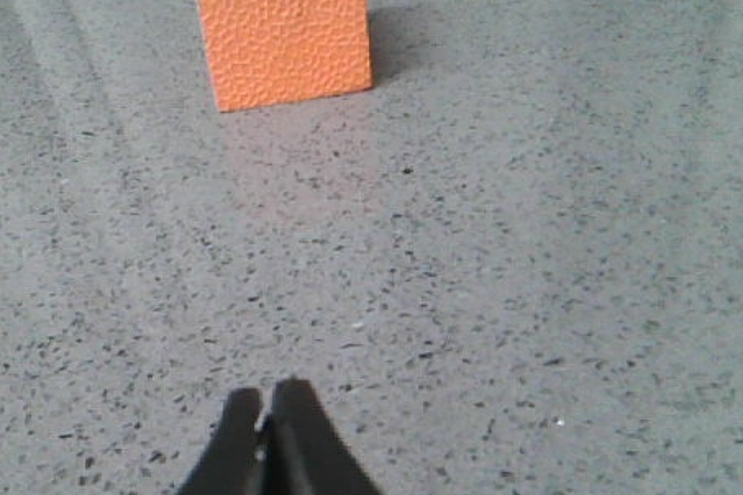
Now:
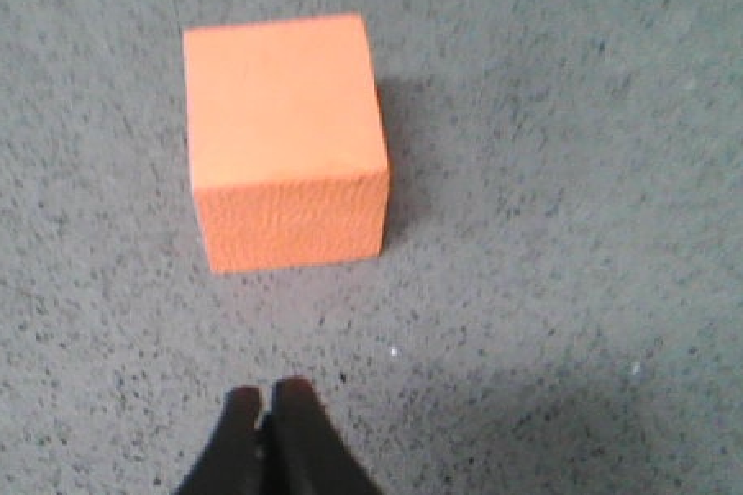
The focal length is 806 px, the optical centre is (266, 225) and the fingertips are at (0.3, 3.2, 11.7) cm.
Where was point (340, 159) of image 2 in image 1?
out of view
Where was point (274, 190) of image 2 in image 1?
out of view
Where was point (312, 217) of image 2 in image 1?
[299, 10]
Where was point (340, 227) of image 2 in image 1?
[327, 28]
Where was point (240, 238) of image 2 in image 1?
[237, 46]
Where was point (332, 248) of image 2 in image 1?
[324, 66]
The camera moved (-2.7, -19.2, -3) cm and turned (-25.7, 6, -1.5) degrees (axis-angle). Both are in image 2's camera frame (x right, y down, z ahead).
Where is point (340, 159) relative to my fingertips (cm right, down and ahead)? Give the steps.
In image 1: out of view, so can't triangulate
Depth by eye ≈ 23.8 cm
Right of the camera = (x - centre x) × depth / focal length = (340 - 266) × 23.8 / 806 = 2.2 cm
Down from the camera = (y - centre y) × depth / focal length = (159 - 225) × 23.8 / 806 = -1.9 cm
Offset = (right, down, depth) - fingertips = (2.2, -1.9, 23.8) - (0.3, 3.2, 11.7) = (1.9, -5.1, 12.1) cm
If I closed now, would that point be between the fingertips? no
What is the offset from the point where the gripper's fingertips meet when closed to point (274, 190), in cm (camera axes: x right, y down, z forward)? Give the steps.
In image 1: out of view, so can't triangulate
Depth by eye ≈ 24.1 cm
Right of the camera = (x - centre x) × depth / focal length = (274 - 266) × 24.1 / 806 = 0.2 cm
Down from the camera = (y - centre y) × depth / focal length = (190 - 225) × 24.1 / 806 = -1.0 cm
Offset = (right, down, depth) - fingertips = (0.2, -1.0, 24.1) - (0.3, 3.2, 11.7) = (-0.1, -4.2, 12.4) cm
If I closed now, would that point be between the fingertips? no
